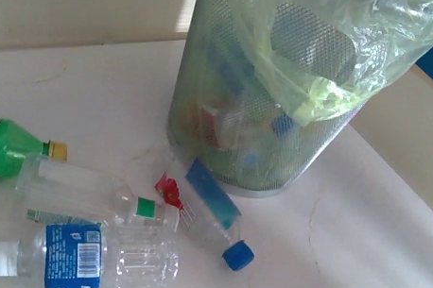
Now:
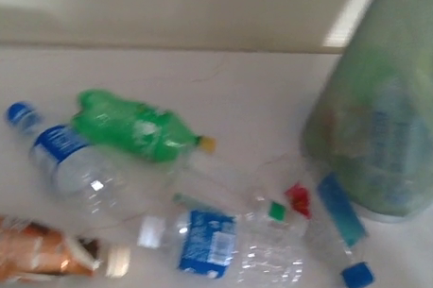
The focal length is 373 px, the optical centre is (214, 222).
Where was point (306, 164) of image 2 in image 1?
[173, 154]
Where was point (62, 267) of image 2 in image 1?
out of view
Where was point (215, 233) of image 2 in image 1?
[78, 245]
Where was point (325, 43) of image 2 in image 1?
[178, 29]
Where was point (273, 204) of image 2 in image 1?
[141, 201]
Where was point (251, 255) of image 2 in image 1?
[122, 260]
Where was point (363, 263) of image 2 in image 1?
[242, 242]
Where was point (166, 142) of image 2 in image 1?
[9, 154]
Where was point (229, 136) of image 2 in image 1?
[86, 137]
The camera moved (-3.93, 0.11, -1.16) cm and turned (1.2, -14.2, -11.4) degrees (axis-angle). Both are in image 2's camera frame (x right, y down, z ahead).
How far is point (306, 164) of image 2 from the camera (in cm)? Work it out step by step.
Match in image 1: (173, 154)
Lens distortion: small
Corrected for the turn = (173, 154) rotated by (-1.2, 14.2, 11.4) degrees = (279, 164)
Parallax in x = 279 - 306 = -27 px
Pixels from centre = 279 - 214 = 65 px
Depth = (focal length · move right - pixels from centre · move ahead) / parallax = (373 · (-3.93) - 65 · (-1.16)) / (-27) = (-1465.89 - (-75.4)) / (-27) = -1390.49 / (-27) = 51.5 cm
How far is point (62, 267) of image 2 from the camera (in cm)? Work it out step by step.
Match in image 1: out of view, so can't triangulate
Depth ≈ 32.7 cm
